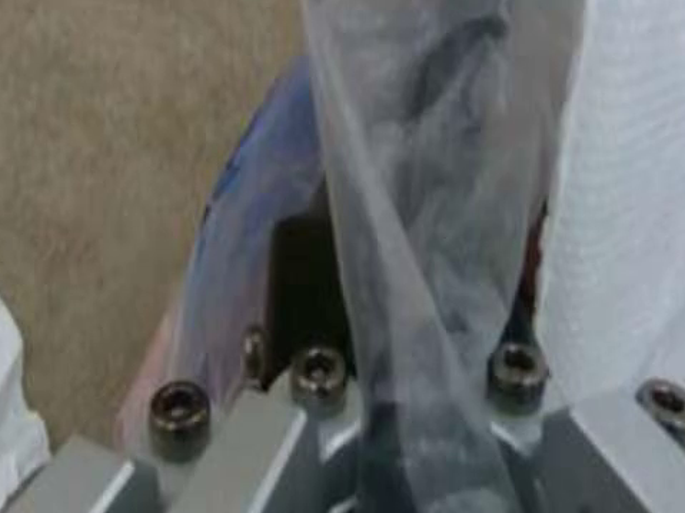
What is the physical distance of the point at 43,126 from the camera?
468mm

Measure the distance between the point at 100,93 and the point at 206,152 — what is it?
82 millimetres

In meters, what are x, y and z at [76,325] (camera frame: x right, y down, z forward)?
(-0.166, 0.032, 0.431)

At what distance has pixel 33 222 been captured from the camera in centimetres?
44.5

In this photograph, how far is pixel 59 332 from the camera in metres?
0.427

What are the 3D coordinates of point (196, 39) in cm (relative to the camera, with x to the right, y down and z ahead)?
(-11.2, -12.5, 52.7)

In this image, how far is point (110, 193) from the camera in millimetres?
466

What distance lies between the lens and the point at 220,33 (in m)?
0.534

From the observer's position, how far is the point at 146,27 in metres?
0.518

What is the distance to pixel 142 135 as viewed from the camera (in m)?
0.488

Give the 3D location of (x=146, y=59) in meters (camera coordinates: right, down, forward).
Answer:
(-0.146, -0.110, 0.509)

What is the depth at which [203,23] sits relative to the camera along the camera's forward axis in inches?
20.99

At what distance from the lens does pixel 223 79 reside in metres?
0.521
